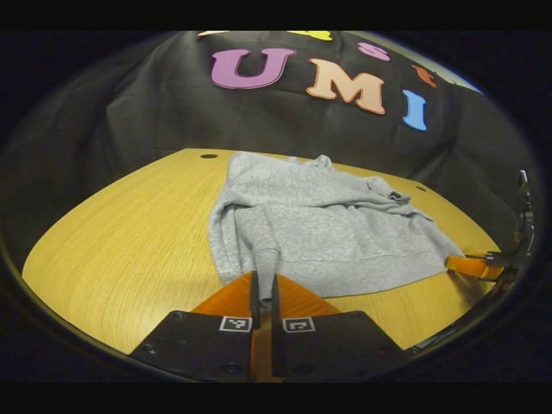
Farther one, pixel (x=292, y=218) or pixel (x=371, y=308)? pixel (x=292, y=218)
How far does pixel (x=406, y=258) lie from the point of view of this shot? 8.3 inches
Please report the distance between the lens and pixel (x=326, y=289). 6.6 inches
Can you tell how far pixel (x=363, y=247) is from the camera? 8.8 inches
How much distance separates the camera from pixel (x=130, y=129)? 20.6 inches
Find the distance between pixel (x=304, y=315) and the camera. 3.4 inches
So how far is pixel (x=292, y=218) from pixel (x=363, y=247)? 4.4 inches
